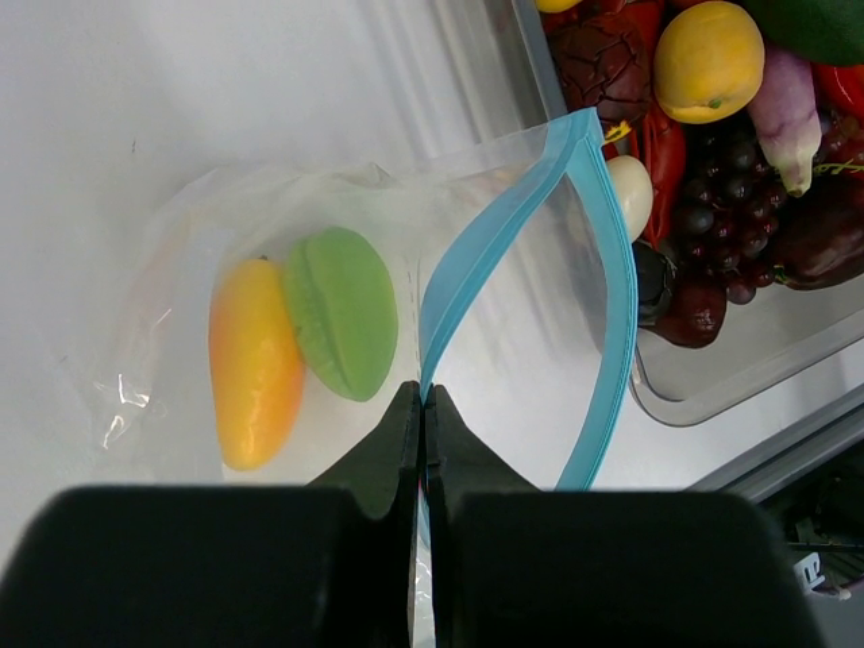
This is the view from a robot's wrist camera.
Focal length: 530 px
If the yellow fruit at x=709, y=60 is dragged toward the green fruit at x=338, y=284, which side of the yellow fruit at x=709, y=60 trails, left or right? right
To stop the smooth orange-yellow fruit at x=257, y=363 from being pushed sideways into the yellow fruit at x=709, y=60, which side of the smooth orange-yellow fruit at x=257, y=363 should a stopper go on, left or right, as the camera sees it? right
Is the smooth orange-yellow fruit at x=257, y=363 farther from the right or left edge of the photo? right
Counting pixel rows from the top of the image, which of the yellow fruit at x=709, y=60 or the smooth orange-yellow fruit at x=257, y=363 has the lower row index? the yellow fruit
